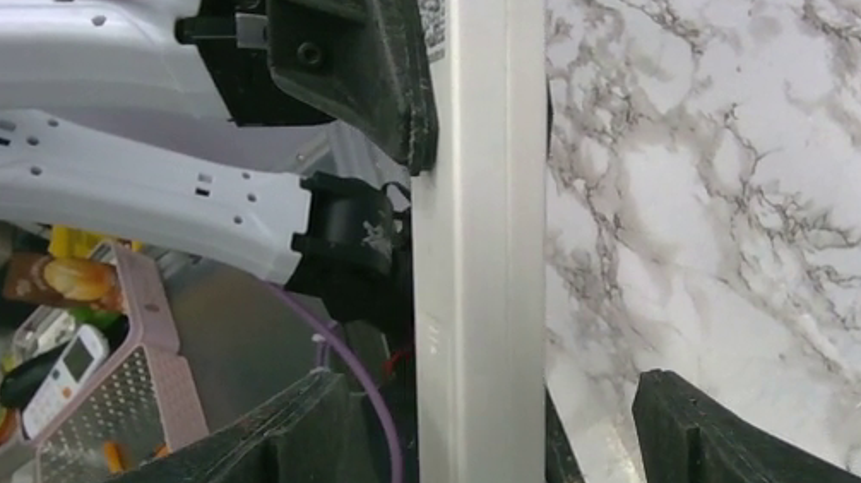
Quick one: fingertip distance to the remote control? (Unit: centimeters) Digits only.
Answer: 3
